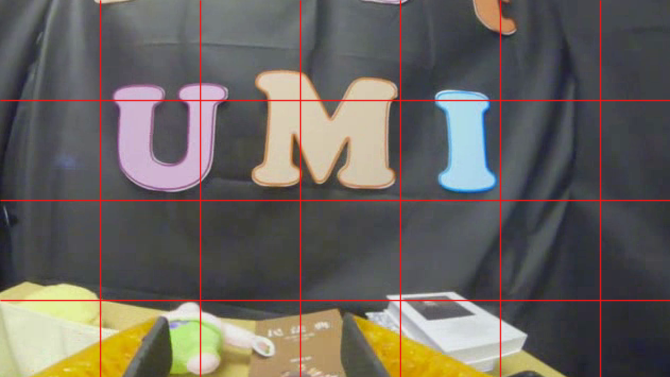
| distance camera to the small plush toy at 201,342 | 16.5 in |
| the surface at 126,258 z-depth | 31.1 in |
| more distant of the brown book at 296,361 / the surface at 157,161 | The surface at 157,161 |
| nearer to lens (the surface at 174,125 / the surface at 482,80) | The surface at 174,125 |
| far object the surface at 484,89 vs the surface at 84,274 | The surface at 484,89 |
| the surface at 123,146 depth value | 31.2 in |
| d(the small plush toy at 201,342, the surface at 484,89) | 41.0 in |
